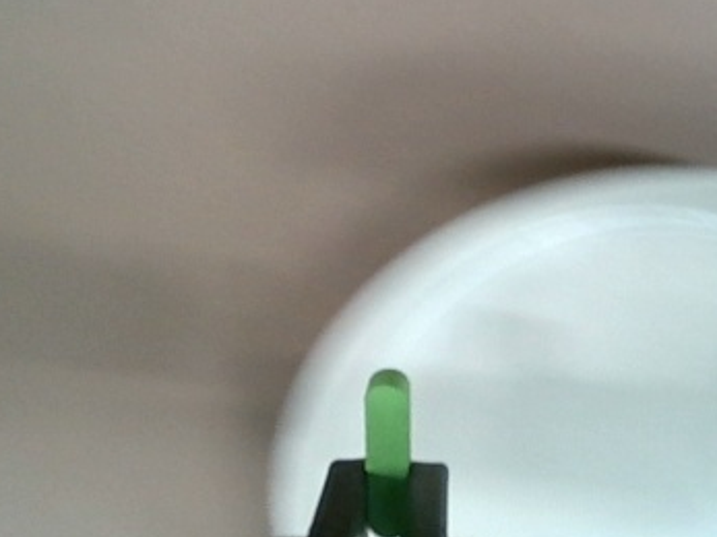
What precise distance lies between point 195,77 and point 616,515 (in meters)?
0.178

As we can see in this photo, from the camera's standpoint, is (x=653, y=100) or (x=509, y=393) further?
(x=509, y=393)

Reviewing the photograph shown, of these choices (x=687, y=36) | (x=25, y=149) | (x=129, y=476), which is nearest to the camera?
(x=687, y=36)

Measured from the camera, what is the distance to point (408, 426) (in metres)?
0.157

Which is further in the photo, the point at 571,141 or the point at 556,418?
the point at 556,418

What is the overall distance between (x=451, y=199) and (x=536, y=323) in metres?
0.042

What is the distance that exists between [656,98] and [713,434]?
0.339ft

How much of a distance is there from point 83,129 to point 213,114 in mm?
34

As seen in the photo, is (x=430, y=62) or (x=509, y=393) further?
(x=509, y=393)

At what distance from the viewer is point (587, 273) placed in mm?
210

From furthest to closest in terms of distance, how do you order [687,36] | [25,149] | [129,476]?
[129,476]
[25,149]
[687,36]

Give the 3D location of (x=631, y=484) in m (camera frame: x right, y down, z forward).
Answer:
(0.083, 0.066, 0.239)

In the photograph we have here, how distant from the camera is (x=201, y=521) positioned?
0.854ft

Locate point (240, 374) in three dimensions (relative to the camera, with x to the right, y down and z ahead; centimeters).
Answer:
(-3.3, 3.0, 23.8)

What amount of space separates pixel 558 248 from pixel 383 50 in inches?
2.68

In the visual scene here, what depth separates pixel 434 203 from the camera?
21.3cm

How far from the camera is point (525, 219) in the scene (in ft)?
0.638

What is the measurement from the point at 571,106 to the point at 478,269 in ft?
0.159

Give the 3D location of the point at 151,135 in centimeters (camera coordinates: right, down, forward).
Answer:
(-5.3, -3.5, 21.1)

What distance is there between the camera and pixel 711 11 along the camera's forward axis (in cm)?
18.8

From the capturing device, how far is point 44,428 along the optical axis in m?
0.250

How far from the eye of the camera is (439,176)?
210mm

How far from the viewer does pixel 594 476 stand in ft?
0.783
